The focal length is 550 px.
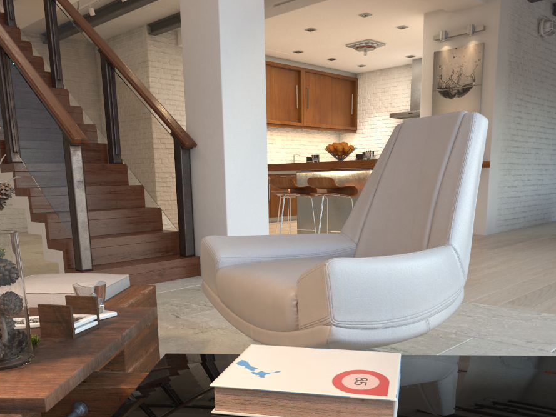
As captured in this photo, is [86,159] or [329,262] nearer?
[329,262]

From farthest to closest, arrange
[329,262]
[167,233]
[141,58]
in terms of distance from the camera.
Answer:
1. [141,58]
2. [167,233]
3. [329,262]

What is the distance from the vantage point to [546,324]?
276cm

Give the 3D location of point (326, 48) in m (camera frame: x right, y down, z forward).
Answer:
(0.79, -2.55, 9.43)

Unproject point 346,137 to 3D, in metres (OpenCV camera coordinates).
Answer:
(1.43, -1.46, 11.92)

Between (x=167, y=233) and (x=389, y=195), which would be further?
(x=167, y=233)

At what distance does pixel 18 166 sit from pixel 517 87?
6107mm

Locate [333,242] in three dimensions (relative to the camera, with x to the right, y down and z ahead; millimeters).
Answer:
(247, 154, 2426)

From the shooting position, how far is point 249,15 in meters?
4.28

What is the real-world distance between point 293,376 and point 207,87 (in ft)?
11.4

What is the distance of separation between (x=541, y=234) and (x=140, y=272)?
529 cm

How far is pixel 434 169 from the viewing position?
7.12ft

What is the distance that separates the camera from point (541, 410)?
3.06ft

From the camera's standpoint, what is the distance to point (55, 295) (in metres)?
1.79

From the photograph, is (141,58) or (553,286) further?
(141,58)

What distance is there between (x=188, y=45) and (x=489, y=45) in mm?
4243

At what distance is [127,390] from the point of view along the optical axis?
46.2 inches

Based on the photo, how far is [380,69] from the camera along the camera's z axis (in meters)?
11.3

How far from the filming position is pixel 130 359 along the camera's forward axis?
1.80m

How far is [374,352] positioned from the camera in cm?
110

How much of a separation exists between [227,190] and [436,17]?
469 cm

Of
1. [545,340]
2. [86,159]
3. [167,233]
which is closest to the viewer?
[545,340]

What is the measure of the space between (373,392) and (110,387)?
62 centimetres
